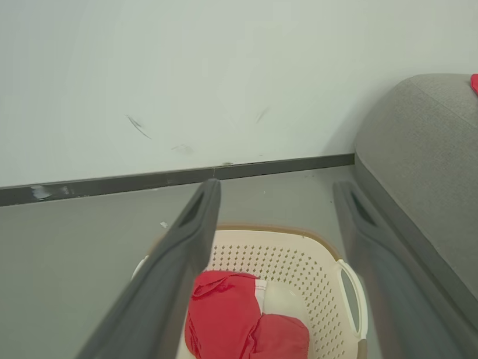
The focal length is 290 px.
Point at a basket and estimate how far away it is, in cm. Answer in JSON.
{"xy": [283, 254], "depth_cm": 48.5}
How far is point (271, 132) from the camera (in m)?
0.675
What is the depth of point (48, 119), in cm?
47.3
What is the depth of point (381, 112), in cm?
65.3
